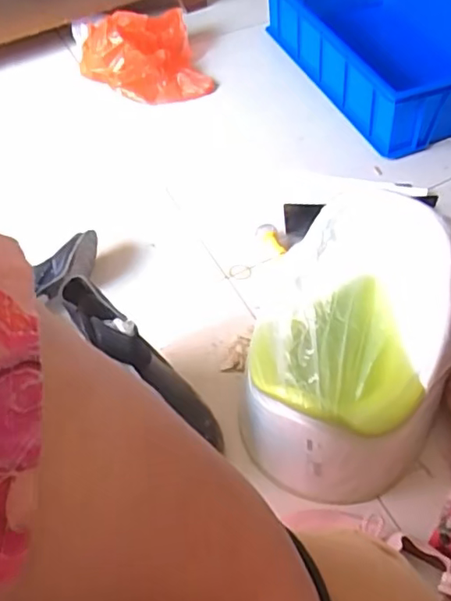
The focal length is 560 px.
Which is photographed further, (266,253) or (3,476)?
(266,253)

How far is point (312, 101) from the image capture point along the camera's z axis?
1.33 m

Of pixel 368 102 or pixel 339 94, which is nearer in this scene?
pixel 368 102

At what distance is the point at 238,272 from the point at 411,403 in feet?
1.44

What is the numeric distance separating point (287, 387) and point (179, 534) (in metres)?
0.48

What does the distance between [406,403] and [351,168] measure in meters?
0.69

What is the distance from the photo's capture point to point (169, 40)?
1.47 m

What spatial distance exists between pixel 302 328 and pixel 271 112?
0.80m

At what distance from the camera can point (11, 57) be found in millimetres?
1546

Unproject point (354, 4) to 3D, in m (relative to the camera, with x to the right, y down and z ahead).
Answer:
(0.371, -0.852, 1.540)

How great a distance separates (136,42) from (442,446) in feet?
3.96

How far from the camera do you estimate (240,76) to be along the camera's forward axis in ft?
4.66

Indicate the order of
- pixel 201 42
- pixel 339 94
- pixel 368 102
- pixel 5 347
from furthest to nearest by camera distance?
pixel 201 42 > pixel 339 94 > pixel 368 102 > pixel 5 347

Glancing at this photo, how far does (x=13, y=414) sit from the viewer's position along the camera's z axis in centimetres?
13.8

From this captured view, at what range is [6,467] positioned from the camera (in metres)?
0.14

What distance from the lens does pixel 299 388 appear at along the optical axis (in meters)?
0.66

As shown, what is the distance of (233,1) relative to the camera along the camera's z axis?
1.66 meters

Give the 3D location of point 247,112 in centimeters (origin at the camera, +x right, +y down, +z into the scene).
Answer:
(5.7, -46.6, 136.7)

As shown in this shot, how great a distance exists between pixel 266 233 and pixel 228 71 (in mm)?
627

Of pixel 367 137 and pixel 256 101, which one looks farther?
pixel 256 101

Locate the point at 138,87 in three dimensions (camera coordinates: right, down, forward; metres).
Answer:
(-0.213, -0.530, 1.385)

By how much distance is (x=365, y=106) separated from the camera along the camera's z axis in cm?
120.5

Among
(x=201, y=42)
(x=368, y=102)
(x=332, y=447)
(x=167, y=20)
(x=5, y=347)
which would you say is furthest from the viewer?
(x=201, y=42)
